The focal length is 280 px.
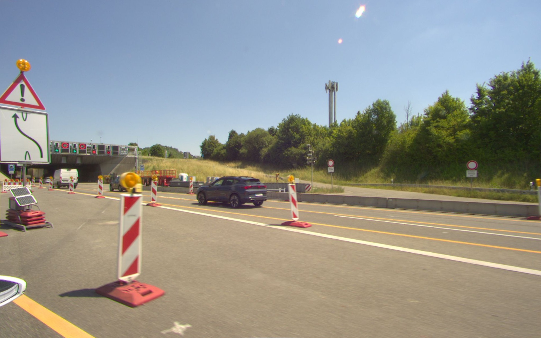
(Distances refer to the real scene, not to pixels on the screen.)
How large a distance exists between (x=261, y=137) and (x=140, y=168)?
102ft

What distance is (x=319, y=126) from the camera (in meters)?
65.5

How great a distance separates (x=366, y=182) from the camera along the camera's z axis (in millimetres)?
39021

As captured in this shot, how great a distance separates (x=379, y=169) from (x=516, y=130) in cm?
1605

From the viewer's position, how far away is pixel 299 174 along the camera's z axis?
49.9 meters

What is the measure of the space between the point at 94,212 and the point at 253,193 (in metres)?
6.59

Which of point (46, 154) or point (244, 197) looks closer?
point (46, 154)

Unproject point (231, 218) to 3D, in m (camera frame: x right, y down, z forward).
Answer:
(-1.40, 1.53, 9.93)

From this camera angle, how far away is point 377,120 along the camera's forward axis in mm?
42577

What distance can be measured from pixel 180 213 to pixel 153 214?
1.01m

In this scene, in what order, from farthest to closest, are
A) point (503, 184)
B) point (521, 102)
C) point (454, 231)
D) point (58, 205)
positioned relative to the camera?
point (521, 102) > point (503, 184) > point (58, 205) > point (454, 231)

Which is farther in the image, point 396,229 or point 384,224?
point 384,224

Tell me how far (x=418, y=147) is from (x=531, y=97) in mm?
10968

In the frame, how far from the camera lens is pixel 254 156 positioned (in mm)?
72582

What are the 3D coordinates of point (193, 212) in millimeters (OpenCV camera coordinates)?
(-3201, 1532, 11445)

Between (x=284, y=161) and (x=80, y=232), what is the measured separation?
167ft

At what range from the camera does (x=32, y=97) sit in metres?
8.78

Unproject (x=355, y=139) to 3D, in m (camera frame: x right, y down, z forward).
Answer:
(13.92, -5.51, 45.69)

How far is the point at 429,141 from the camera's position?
34147 mm

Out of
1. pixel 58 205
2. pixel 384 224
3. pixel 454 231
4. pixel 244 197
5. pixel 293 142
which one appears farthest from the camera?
pixel 293 142

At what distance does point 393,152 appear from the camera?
39.4m

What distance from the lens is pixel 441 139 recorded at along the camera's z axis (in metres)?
31.5

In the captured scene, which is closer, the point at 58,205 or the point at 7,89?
the point at 7,89
